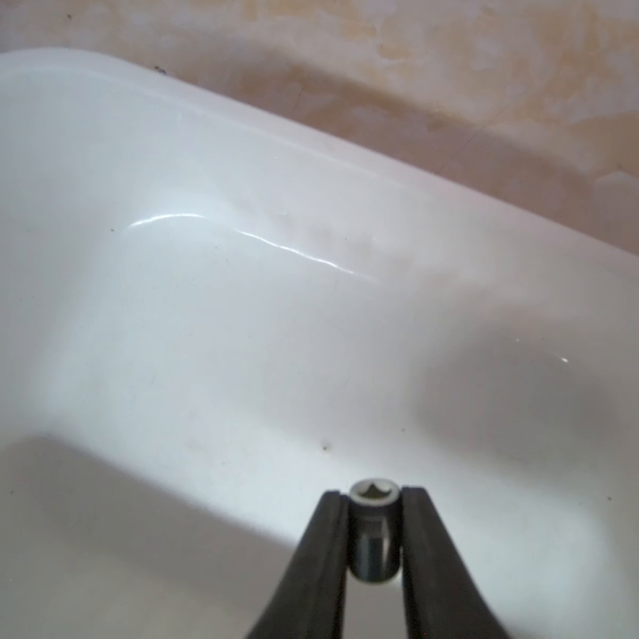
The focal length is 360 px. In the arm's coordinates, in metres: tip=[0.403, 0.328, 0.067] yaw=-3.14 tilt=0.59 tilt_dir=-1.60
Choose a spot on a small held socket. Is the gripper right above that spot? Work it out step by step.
Small held socket: at (373, 532)
Going straight down, the gripper lands at: (371, 518)
Gap right in the picture ≈ 0.000 m
Gap up in the picture ≈ 0.003 m
Picture right, in the arm's axes = (cos(yaw), sin(yaw)) = (cos(-3.14), sin(-3.14)) = (-1.000, -0.002)
Picture up, in the arm's axes = (-sin(yaw), cos(yaw)) = (0.002, -1.000)
Move = gap right × picture right + gap up × picture up = 0.000 × (-1.000, -0.002) + 0.003 × (0.002, -1.000) = (0.000, -0.003) m
Goal = tip + move = (0.403, 0.328) + (0.000, -0.003) = (0.403, 0.325) m
Length of the move = √(0.000² + (-0.003)²) = 0.003 m
Lined up (within 0.02 m)? 0.003 < 0.02, so yes
